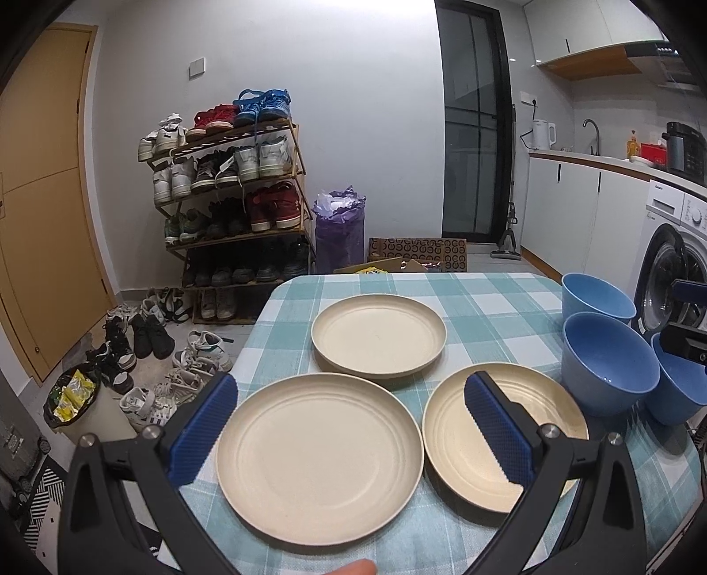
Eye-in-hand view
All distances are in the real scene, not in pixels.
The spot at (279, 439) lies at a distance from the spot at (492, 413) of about 232 millimeters.
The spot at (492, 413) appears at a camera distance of 81 millimeters.
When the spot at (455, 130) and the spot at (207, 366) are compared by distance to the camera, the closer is the spot at (207, 366).
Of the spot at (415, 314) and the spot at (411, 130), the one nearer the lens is the spot at (415, 314).
